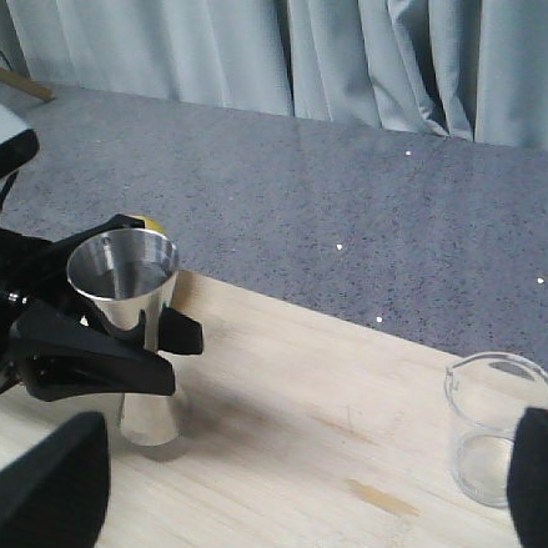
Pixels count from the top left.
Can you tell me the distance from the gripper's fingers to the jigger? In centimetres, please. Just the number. 19.5
